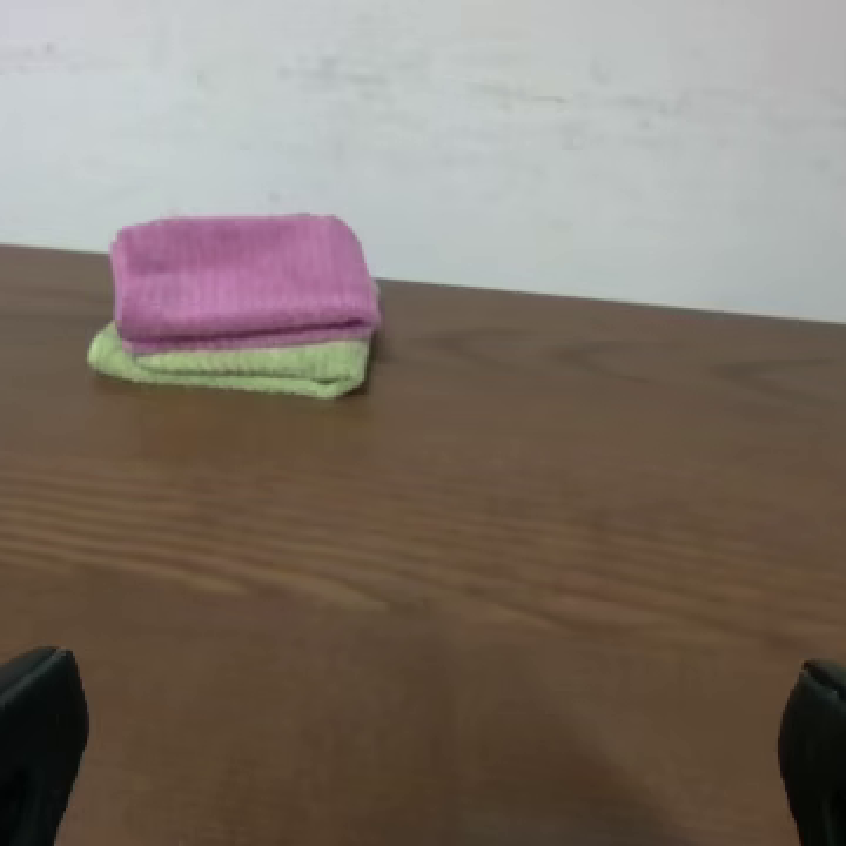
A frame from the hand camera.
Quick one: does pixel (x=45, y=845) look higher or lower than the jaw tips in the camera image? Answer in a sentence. Pixel (x=45, y=845) is lower in the camera image.
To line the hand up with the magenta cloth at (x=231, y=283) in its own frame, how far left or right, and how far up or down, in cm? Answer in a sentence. Move the gripper 12.0 cm to the left and 5.6 cm down.
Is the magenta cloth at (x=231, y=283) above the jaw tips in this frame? Yes.
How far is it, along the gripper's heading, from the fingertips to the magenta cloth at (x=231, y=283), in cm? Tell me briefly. Roughly 38.5 cm.
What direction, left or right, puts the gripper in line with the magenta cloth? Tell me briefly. Left, as far as I can tell.
